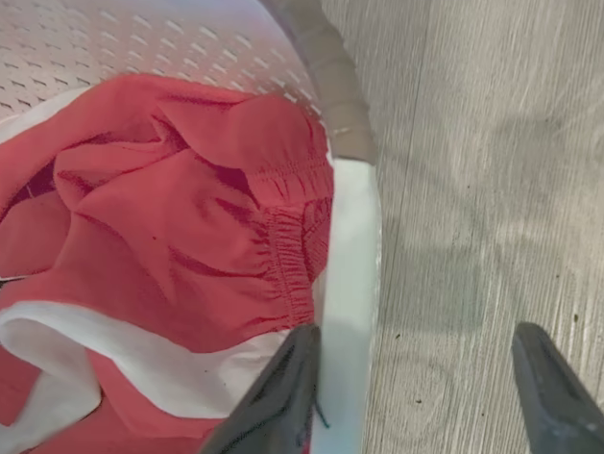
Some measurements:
1. Taking 0.098 metres as the threshold, is the surface at (x=114, y=307) beyond it from the camera? Yes or no?
Yes.
2. Guess how far the surface at (x=490, y=212) is from the lens. Report lengths in m.
0.244
3. Say the depth of the surface at (x=554, y=195). Report lengths in m.
0.232
4. Give me the range from the camera to the surface at (x=107, y=344). Report lengths in m.
0.186
5. How far does the surface at (x=310, y=190) lie from the point of view of this shot (m)?
0.211
6. What's the camera's distance to the surface at (x=569, y=281) (m)?
0.230
7. What's the spatial distance between the surface at (x=114, y=307) and the surface at (x=554, y=195) (m)?
0.211
8. What's the distance to the surface at (x=143, y=202) from the camera position (m)?
0.224
